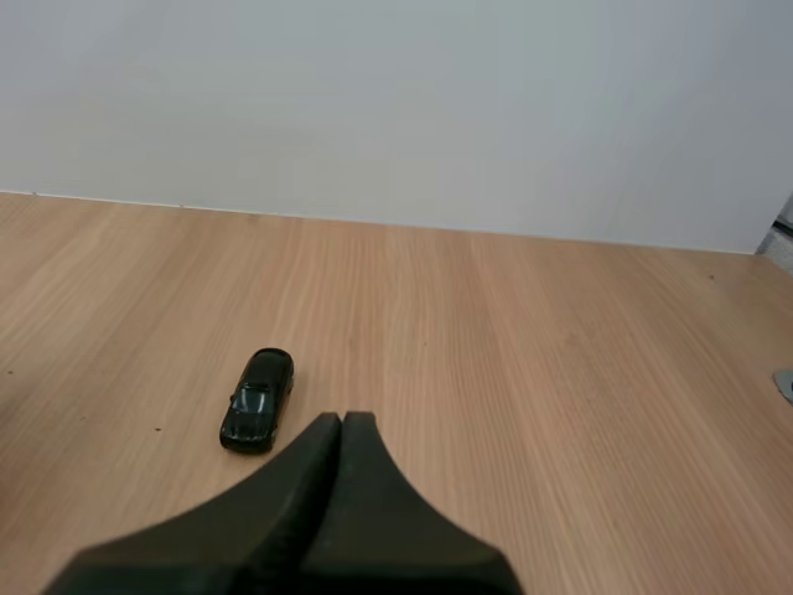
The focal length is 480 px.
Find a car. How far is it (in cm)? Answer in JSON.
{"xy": [257, 397], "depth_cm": 26.0}
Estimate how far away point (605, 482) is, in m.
0.262
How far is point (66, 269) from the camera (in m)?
0.367
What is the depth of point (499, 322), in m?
0.369
